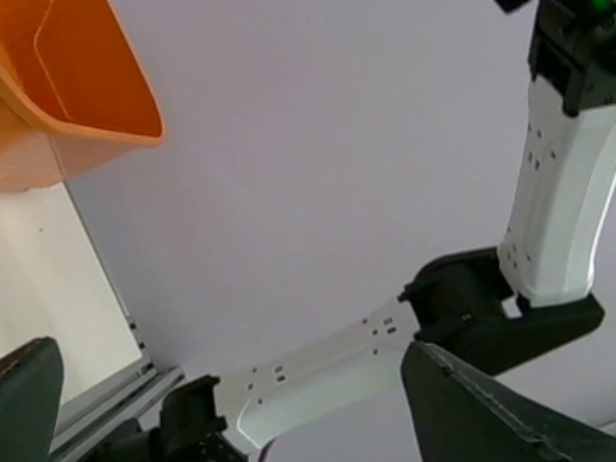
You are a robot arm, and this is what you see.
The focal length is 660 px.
Which one is closer up, the spot at (192, 288) or the spot at (528, 148)?
[a] the spot at (192, 288)
[b] the spot at (528, 148)
=> [b] the spot at (528, 148)
What depth would a depth sensor at the camera report for the spot at (117, 68)?
[a] 168.9 cm
[b] 78.2 cm
=> [b] 78.2 cm
How far apart, point to point, are the spot at (121, 308) and the spot at (352, 281)?
[a] 32.5 cm
[b] 19.3 cm
=> [a] 32.5 cm
Which is nearer to us in this shot, the spot at (537, 146) or the spot at (498, 129)?
[a] the spot at (498, 129)
[b] the spot at (537, 146)
=> [b] the spot at (537, 146)
Does the spot at (352, 281) fall at a range of less than 60 cm from the camera?
[a] Yes
[b] No
=> [b] No
Where along the depth axis is the spot at (121, 308), counting from the camera?
[a] 90.6 cm
[b] 409.2 cm
[c] 869.3 cm
[d] 192.6 cm
=> [a] 90.6 cm
Can you estimate how far the spot at (537, 146) is from the spot at (528, 148)?
=> 1.1 cm
